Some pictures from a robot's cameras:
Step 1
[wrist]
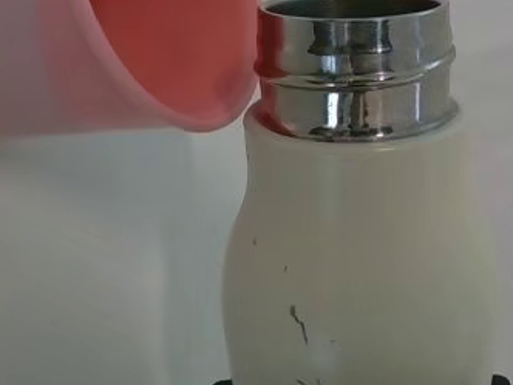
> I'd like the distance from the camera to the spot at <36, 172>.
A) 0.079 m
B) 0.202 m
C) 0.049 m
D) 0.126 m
B)
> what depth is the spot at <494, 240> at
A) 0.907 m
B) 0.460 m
B)
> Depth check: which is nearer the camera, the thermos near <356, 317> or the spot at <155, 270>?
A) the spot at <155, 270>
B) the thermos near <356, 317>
B)
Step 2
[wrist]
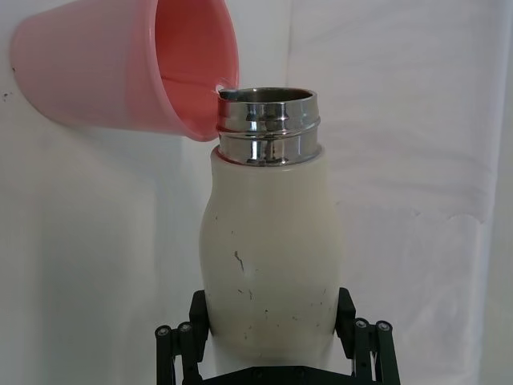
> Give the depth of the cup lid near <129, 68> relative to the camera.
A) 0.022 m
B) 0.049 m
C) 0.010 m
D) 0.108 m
D)
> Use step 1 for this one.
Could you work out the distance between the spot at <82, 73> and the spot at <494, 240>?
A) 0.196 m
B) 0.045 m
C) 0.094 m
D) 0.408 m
D)
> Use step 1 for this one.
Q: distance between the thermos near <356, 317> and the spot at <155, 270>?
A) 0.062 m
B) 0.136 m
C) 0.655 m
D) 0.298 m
B)
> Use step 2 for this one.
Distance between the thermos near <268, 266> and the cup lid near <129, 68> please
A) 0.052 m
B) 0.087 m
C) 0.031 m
B)
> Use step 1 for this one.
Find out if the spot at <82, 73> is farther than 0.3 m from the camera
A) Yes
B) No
B)
